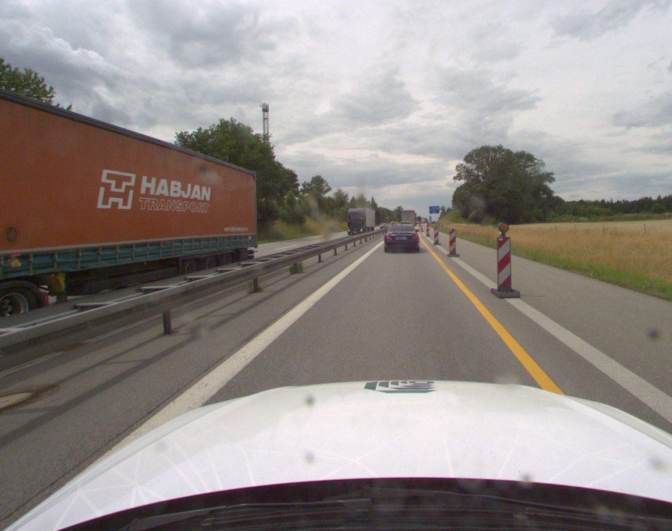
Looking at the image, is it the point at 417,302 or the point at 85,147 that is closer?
the point at 417,302

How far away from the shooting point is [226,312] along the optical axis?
27.9 feet

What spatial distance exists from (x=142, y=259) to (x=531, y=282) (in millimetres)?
9487

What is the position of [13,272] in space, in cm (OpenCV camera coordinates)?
(-517, 7, 782)

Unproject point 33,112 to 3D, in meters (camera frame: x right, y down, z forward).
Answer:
(-5.16, -2.66, 7.96)

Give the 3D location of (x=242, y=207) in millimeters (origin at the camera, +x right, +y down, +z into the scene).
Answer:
(-3517, -2296, 17239)

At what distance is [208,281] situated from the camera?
25.2 ft

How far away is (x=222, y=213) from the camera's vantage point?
1541 cm

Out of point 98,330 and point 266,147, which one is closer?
point 98,330

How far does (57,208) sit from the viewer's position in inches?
337

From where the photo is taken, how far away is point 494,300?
7.94m

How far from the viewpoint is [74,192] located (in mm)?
8932

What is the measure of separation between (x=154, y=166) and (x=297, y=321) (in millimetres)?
6950

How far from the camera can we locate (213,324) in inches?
296

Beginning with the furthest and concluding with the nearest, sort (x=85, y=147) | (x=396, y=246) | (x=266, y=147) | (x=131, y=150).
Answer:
(x=266, y=147)
(x=396, y=246)
(x=131, y=150)
(x=85, y=147)

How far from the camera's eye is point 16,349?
425cm

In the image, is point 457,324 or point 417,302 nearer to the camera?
point 457,324

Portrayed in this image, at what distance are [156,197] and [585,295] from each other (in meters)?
10.5

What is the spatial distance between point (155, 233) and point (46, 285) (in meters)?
3.36

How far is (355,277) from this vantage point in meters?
12.1

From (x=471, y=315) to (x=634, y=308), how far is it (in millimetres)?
2864

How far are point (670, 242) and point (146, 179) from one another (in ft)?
69.7

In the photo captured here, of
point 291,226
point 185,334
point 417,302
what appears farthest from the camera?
point 291,226
